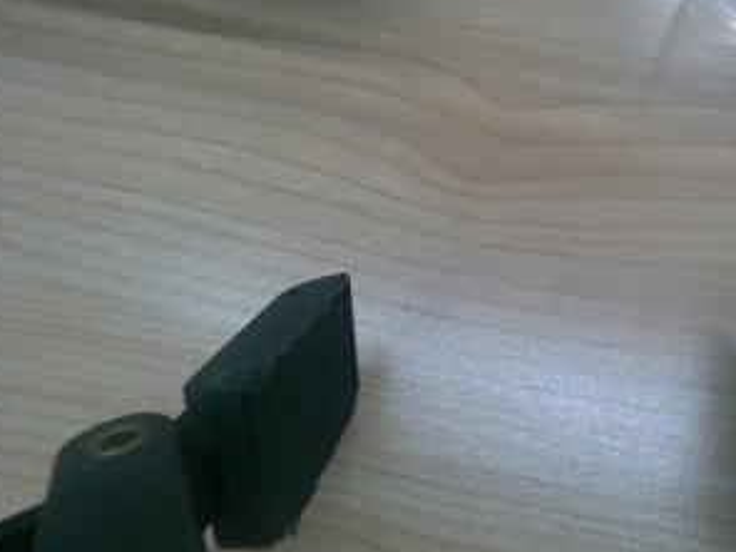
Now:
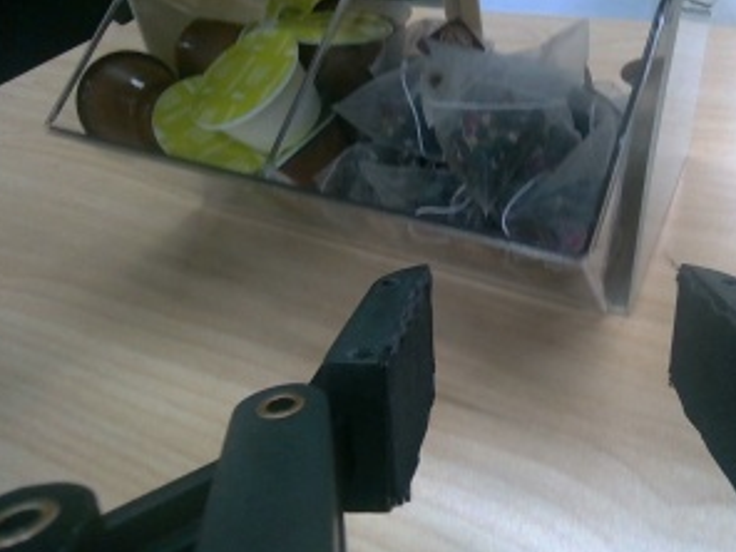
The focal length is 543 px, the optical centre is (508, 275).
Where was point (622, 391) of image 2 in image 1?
[458, 8]
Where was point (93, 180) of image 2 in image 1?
out of view
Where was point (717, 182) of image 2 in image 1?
out of view
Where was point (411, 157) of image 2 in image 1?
out of view
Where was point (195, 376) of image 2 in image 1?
out of view
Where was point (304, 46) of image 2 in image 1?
out of view
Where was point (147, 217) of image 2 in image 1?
out of view
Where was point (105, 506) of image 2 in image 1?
out of view
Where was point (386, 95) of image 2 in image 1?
out of view
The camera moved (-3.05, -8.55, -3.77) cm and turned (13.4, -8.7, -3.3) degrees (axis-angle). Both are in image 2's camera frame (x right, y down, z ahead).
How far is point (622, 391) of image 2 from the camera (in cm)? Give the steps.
Same point in image 1: (458, 8)
Lens distortion: small
With the camera's turn undone = (458, 8) rotated by (-13.4, 8.7, 3.3) degrees = (552, 152)
Disparity in y = 152 − 391 = -239 px
Pixels from centre = 152 − 275 = -123 px
Depth = (focal length × move down − pixels from centre × move ahead) / disparity = (543 × (-8.55) − (-123) × (-3.77)) / (-239) = (-4642.65 − 463.71) / (-239) = -5106.36 / (-239) = 21.4 cm
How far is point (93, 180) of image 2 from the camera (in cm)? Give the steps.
Same point in image 1: out of view, so can't triangulate
Depth ≈ 35.3 cm
